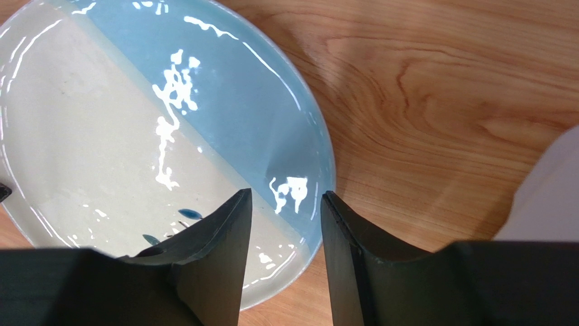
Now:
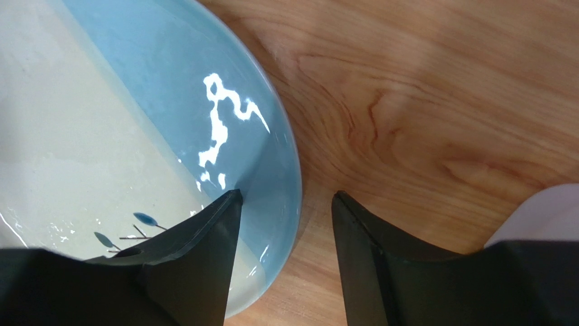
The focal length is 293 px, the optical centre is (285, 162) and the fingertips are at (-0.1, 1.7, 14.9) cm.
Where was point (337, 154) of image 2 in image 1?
[371, 126]
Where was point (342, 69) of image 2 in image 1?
[367, 46]
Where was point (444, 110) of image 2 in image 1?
[474, 70]
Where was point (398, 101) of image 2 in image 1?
[425, 68]
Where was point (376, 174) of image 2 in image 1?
[411, 142]
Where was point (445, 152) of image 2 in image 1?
[480, 112]
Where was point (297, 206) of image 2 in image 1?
[331, 183]
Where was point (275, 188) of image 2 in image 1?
[310, 168]
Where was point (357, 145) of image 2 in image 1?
[389, 115]
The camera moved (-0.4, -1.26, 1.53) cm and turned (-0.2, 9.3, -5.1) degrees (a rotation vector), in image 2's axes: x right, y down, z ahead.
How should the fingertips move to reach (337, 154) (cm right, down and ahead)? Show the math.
In image 1: (371, 126)
Lens distortion: small
Corrected for the turn = (371, 126) rotated by (0.2, -9.3, 5.1) degrees = (324, 132)
Parallax in y = 132 - 154 = -22 px
Pixels from centre = 132 - 162 = -30 px
Depth = (focal length * move down - pixels from centre * move ahead) / parallax = (293 * (-1.26) - (-30) * 1.53) / (-22) = (-369.18 - (-45.9)) / (-22) = -323.28 / (-22) = 14.7 cm
Right of the camera = (x - centre x) * depth / focal length = (337 - 285) * 14.7 / 293 = 2.6 cm
Down from the camera = (y - centre y) * depth / focal length = (154 - 162) * 14.7 / 293 = -0.4 cm
Offset = (right, down, depth) - fingertips = (2.6, -0.4, 14.7) - (-0.1, 1.7, 14.9) = (2.7, -2.1, -0.2) cm
Would the fingertips close on that exact spot? maybe
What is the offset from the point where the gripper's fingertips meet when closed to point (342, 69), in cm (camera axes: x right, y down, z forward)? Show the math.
In image 1: (367, 46)
Lens distortion: small
Corrected for the turn = (367, 46) rotated by (0.2, -9.3, 5.1) degrees = (327, 54)
Parallax in x = 327 - 342 = -15 px
Pixels from centre = 327 - 285 = 42 px
Depth = (focal length * move right - pixels from centre * move ahead) / parallax = (293 * (-0.4) - 42 * 1.53) / (-15) = (-117.2 - 64.26) / (-15) = -181.46 / (-15) = 12.1 cm
Right of the camera = (x - centre x) * depth / focal length = (342 - 285) * 12.1 / 293 = 2.4 cm
Down from the camera = (y - centre y) * depth / focal length = (69 - 162) * 12.1 / 293 = -3.8 cm
Offset = (right, down, depth) - fingertips = (2.4, -3.8, 12.1) - (-0.1, 1.7, 14.9) = (2.5, -5.5, -2.8) cm
Would the fingertips close on that exact spot? no
